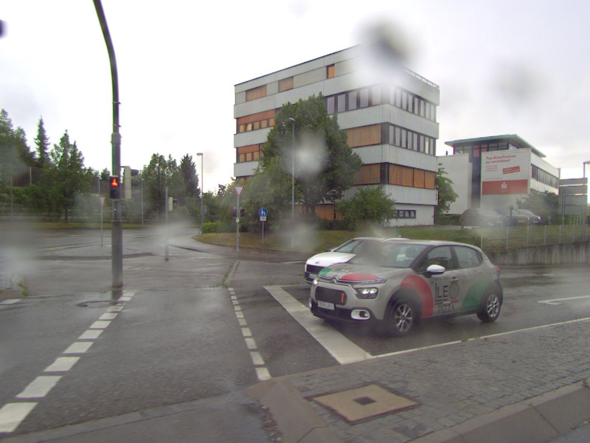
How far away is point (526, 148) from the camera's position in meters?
59.4

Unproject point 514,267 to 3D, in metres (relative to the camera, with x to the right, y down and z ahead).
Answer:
(14.21, 2.91, 28.52)

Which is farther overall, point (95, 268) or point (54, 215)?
point (54, 215)

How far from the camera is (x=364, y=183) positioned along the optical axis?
101 feet

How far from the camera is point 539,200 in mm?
55546

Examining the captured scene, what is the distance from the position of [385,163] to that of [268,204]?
488 inches

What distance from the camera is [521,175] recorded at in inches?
2347

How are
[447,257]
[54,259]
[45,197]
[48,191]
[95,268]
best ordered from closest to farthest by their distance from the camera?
[447,257] → [95,268] → [54,259] → [48,191] → [45,197]

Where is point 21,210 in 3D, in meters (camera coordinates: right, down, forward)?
(-33.68, -1.29, 48.60)

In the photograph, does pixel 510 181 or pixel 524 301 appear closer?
pixel 524 301

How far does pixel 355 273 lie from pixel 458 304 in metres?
2.27

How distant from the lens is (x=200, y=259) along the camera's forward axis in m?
17.9

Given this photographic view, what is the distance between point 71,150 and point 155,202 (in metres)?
23.4

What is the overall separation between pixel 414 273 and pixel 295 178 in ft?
80.5

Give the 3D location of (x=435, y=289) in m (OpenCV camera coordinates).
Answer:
(2.30, 1.08, 7.09)

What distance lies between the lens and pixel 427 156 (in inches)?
1645

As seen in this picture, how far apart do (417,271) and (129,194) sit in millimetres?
7621

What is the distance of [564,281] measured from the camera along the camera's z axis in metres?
15.6

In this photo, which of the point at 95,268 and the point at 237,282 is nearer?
the point at 237,282

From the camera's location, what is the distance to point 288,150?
30.5 metres

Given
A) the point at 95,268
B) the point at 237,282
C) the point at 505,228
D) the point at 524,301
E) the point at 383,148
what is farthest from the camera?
the point at 383,148

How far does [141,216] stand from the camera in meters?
77.1

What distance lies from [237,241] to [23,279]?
60.7 feet
